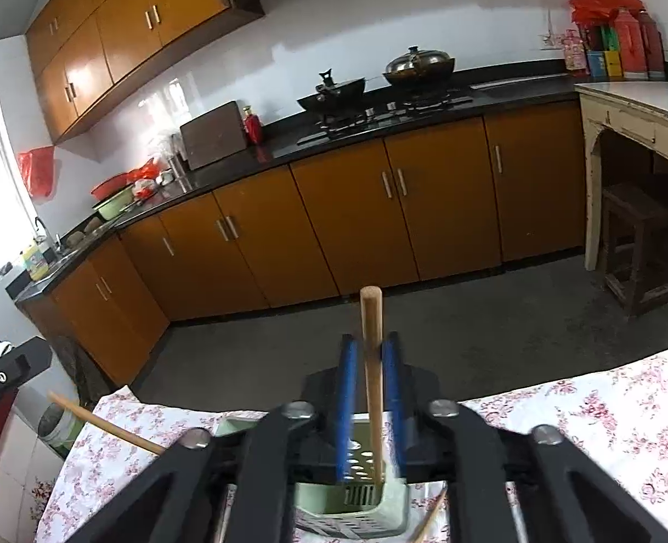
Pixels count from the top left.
> Work out how far the point at (418, 418) is from the camera's viewpoint.
Approximately 7.6 centimetres.
> Work out how far the point at (282, 216) is from the camera's viewpoint.
Approximately 140.1 centimetres.
> Work out how far the point at (273, 443) is from the camera's viewpoint.
Approximately 6.8 centimetres.
> Work out how far the point at (493, 136) is from the camera's viewpoint.
Approximately 105.6 centimetres.
> Work out how far the point at (324, 154) is from the camera's viewpoint.
Approximately 121.6 centimetres.
> Work out how far the point at (363, 230) is from the camera's viewpoint.
Approximately 137.7 centimetres.
> I want to know how far the point at (552, 100) is from the camera.
Approximately 91.8 centimetres.
